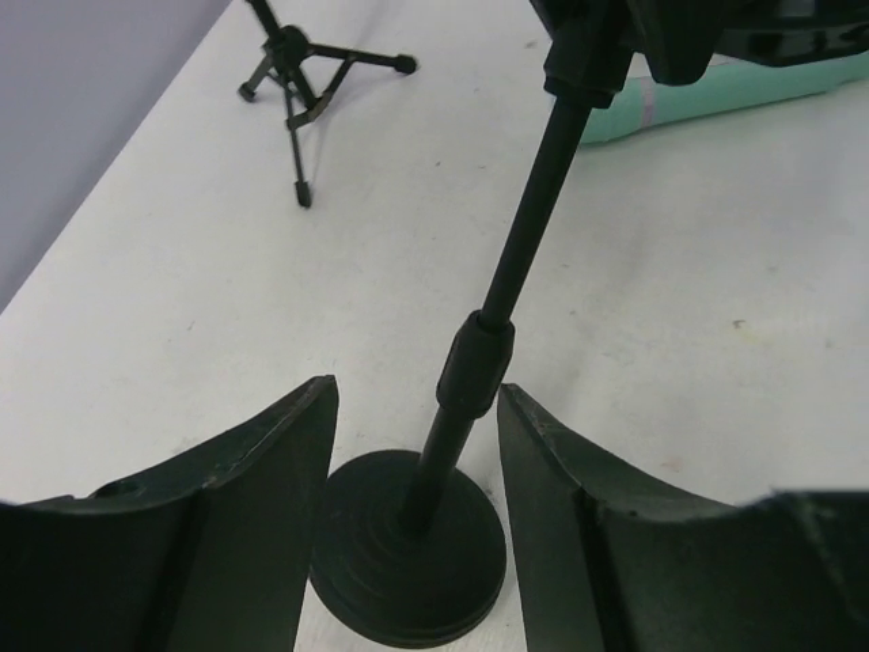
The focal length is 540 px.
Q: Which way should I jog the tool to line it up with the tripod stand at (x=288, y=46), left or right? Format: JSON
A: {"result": "left"}
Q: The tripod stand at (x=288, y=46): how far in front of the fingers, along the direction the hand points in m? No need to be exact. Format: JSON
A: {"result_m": 0.37}
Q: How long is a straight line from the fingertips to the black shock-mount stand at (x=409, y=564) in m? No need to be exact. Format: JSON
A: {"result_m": 0.17}
